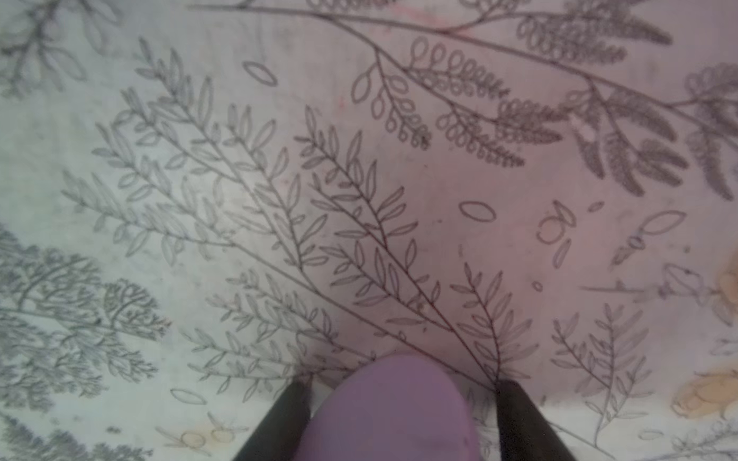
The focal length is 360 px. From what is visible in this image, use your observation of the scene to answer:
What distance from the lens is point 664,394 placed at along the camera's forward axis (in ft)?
0.32

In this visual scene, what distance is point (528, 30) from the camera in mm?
56

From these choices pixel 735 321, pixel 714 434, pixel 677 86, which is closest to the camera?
pixel 677 86

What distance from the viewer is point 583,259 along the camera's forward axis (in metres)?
0.08

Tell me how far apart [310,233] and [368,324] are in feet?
0.09

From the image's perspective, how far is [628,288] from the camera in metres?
0.08

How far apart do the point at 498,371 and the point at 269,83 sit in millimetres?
85

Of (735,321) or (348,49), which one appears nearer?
(348,49)

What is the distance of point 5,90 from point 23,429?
95 mm

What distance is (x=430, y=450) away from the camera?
7.4 cm

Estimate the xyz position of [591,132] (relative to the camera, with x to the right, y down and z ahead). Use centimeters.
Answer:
(4.2, -1.7, 6.3)

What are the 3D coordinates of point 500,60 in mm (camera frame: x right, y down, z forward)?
(23, -28, 58)

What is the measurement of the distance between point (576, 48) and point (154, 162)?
8.0 cm

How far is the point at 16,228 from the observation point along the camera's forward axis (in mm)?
81

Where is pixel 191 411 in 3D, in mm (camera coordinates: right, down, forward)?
(-49, 46, 108)

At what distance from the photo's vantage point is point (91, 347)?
0.10 meters

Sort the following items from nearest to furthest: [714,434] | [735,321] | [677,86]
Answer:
[677,86]
[735,321]
[714,434]

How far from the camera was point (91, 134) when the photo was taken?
0.229ft

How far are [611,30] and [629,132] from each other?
0.02 metres

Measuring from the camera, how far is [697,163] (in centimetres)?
6.5

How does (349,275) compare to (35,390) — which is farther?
(35,390)

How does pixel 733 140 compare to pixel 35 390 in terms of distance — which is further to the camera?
pixel 35 390

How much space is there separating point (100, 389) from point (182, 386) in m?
0.02
